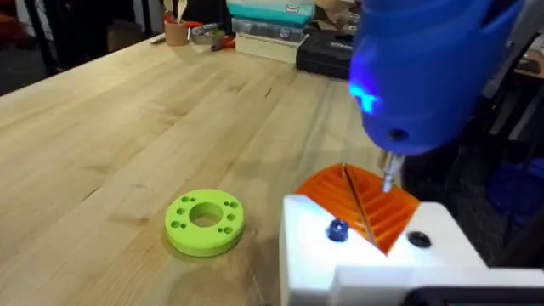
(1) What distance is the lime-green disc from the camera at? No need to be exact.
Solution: 317 millimetres
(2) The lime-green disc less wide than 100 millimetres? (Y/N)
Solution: Y
